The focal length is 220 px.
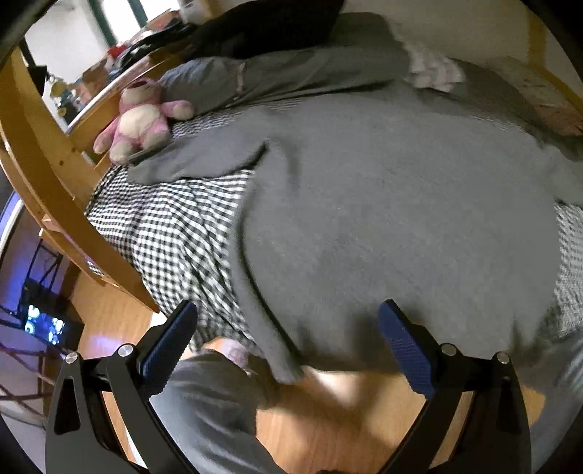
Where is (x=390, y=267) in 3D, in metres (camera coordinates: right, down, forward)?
(0.113, 0.028, 0.231)

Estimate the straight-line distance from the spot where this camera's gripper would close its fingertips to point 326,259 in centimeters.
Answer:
12.5

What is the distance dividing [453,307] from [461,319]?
0.02 meters

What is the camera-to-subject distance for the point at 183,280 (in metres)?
0.28

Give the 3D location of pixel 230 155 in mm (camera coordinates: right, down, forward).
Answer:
(-100, -150, 358)

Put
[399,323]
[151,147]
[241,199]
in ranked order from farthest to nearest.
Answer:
[151,147], [241,199], [399,323]

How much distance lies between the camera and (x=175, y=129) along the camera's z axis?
1.732ft

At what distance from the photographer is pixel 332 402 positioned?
528 mm

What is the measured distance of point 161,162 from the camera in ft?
1.35

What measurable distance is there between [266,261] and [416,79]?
1.841ft

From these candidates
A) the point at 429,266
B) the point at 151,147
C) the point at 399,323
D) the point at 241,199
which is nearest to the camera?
the point at 399,323

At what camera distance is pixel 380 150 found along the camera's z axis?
291 millimetres

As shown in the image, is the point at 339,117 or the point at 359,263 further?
the point at 339,117

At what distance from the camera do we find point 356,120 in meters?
0.34

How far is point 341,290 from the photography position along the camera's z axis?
24.1 centimetres

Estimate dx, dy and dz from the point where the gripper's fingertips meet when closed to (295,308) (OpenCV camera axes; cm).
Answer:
(0.9, 4.1, 12.2)

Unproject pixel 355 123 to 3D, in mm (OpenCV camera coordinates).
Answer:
(116, -205, 337)

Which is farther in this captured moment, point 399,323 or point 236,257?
point 236,257

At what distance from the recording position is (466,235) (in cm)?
21.3

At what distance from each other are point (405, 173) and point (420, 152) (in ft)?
0.20

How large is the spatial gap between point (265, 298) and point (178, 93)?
0.68 m

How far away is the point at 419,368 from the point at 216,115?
650 mm

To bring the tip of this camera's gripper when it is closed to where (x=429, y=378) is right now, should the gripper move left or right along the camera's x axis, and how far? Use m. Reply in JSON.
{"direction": "right", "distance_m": 0.050}

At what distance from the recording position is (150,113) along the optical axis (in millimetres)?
462

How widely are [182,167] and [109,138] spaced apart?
0.38m

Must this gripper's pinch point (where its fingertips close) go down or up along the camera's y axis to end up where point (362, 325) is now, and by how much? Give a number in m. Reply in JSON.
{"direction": "down", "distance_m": 0.060}

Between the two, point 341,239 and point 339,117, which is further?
point 339,117
